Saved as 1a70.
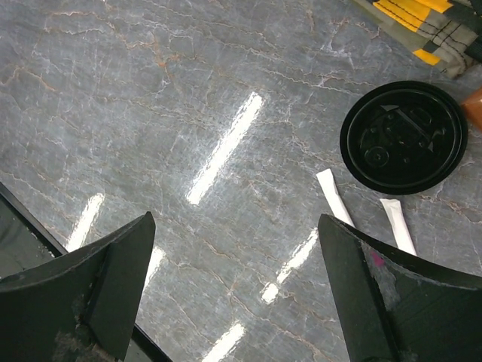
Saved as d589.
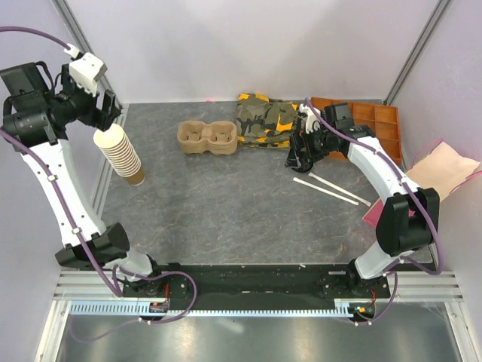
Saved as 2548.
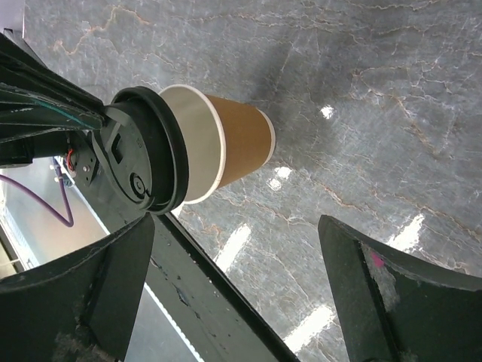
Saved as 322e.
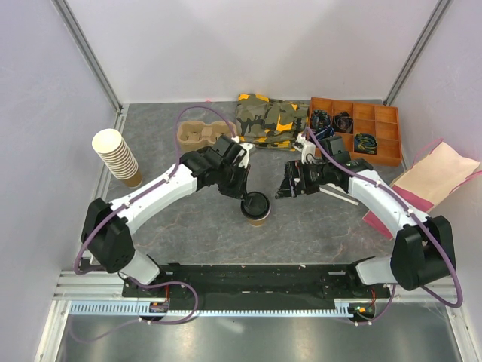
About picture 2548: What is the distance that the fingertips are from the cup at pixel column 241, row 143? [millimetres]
84 millimeters away.
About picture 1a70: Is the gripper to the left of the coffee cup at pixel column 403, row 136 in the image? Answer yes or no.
yes
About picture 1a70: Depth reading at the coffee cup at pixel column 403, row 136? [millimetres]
Its depth is about 246 millimeters.
